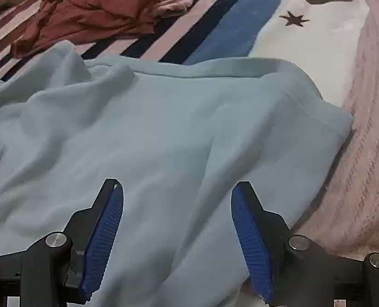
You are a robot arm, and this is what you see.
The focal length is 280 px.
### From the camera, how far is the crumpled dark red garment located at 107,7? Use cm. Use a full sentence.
From the lens, the crumpled dark red garment located at 107,7 is about 35.1 centimetres away.

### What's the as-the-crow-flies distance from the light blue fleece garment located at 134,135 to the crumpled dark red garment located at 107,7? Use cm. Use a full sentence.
A string stretched from the light blue fleece garment located at 134,135 to the crumpled dark red garment located at 107,7 would measure 23.7 centimetres.

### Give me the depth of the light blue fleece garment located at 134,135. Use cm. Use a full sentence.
From the viewpoint of this photo, the light blue fleece garment located at 134,135 is 23.2 centimetres away.

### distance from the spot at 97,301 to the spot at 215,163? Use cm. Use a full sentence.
In the real scene, the spot at 97,301 and the spot at 215,163 are separated by 10.9 centimetres, point to point.

